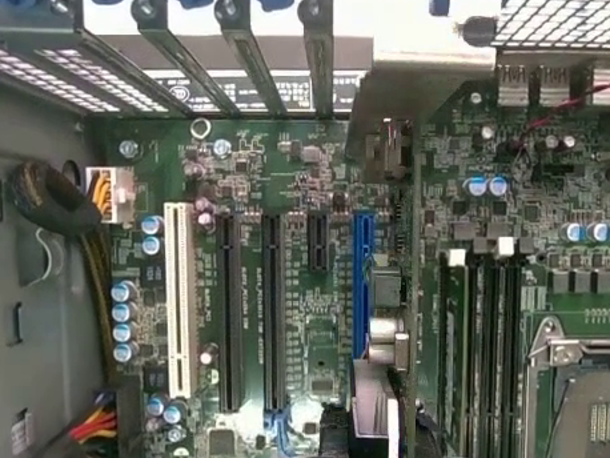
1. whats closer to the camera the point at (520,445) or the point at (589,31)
The point at (589,31).
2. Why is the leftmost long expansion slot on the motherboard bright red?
It is not red; it is white or cream.
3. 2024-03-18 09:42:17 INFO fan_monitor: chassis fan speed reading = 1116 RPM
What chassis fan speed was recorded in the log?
1116 RPM
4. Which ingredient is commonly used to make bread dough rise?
Yeast.
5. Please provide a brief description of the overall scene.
The photo shows the interior of an open computer case with a green motherboard covered in small electronic components. Several expansion slots run down the board, with metal slot brackets above them and memory slots to the right. Bundled cables are visible along the left side of the case.
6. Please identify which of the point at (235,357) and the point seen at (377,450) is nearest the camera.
The point seen at (377,450).
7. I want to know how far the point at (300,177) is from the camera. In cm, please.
24.2 centimetres.
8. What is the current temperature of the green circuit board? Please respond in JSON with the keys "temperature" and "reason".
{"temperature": null, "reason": "The temperature of the board cannot be determined from a photo."}
